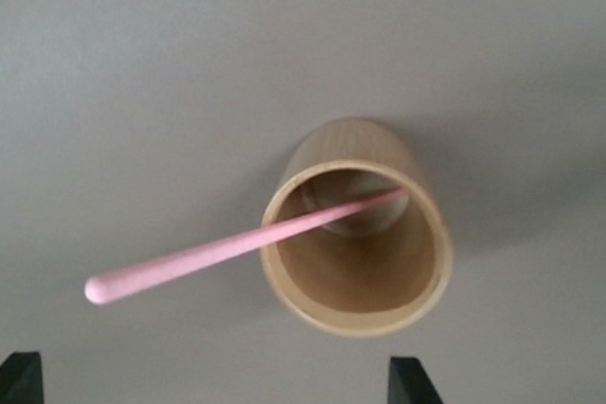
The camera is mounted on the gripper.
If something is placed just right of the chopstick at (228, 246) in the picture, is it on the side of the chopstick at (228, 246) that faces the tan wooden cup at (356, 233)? yes
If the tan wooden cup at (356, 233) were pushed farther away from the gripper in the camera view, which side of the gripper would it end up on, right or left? right
